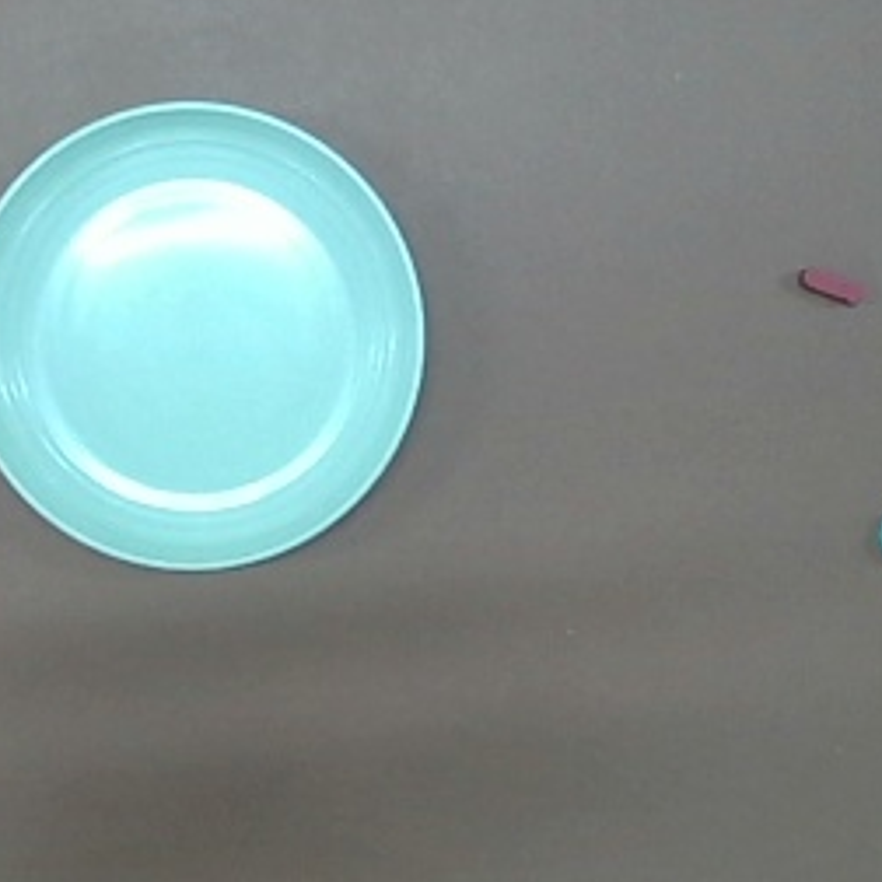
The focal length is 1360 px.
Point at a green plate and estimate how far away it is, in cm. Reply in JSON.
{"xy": [187, 309], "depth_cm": 59.2}
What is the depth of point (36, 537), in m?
0.608
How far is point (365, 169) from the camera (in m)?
0.591
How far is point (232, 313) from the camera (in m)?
0.593
